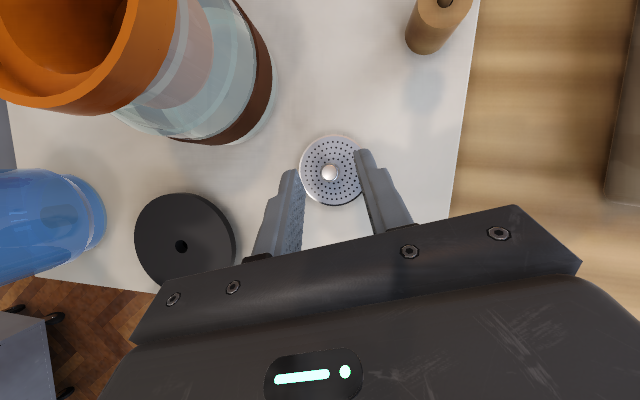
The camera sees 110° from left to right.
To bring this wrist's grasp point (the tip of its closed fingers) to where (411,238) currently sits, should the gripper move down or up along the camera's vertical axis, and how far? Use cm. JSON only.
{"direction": "down", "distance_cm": 2.9}

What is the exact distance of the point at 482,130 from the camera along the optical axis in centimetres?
18.7

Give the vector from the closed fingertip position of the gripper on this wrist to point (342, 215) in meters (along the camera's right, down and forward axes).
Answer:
(0.015, 0.032, 0.051)

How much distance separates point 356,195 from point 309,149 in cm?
5.6

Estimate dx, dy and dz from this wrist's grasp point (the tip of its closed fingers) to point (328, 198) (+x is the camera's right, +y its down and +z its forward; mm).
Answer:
(2, 17, 47)

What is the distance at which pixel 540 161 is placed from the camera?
0.185m

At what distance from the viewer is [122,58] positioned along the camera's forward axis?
78 millimetres

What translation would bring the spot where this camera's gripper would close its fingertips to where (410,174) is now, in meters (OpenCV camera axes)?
(0.070, -0.003, 0.037)

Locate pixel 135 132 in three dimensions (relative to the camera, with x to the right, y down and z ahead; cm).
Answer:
(-17.7, -6.5, 21.8)

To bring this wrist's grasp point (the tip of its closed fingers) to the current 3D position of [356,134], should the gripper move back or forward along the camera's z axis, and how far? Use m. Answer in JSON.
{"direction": "forward", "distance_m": 0.038}

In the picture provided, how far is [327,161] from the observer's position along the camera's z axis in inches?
7.62

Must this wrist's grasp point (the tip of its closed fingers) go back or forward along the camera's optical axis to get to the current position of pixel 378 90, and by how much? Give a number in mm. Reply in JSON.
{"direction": "forward", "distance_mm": 31}

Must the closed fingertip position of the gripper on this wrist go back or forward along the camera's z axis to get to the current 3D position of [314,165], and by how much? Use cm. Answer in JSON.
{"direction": "forward", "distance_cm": 4.4}

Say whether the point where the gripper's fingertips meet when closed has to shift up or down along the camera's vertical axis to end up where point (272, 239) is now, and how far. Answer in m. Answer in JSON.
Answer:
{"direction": "down", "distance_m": 0.035}

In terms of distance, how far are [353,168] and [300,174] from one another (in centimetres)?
4.6

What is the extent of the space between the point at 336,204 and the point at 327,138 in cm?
5.7

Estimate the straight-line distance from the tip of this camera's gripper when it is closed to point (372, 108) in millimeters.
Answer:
75

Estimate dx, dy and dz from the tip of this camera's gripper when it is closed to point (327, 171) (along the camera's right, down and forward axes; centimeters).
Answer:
(0.0, -0.2, 0.7)

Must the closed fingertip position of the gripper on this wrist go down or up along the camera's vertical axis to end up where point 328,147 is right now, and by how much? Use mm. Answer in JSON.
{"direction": "up", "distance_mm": 26}

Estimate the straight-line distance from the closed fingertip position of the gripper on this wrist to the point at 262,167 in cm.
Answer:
8.0
